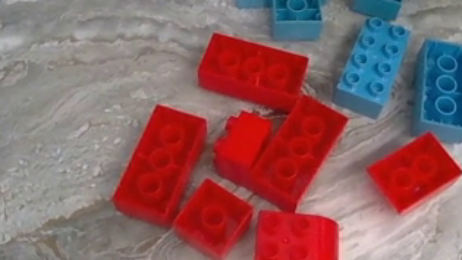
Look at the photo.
Prompt: Is there more horizontal room between the blue legos and the right edge of the photo than between it and the left edge?
Response: no

Prompt: Within the frame, could more equal-width items be lined up side by side to the left of the blue legos than to its right?
Response: yes

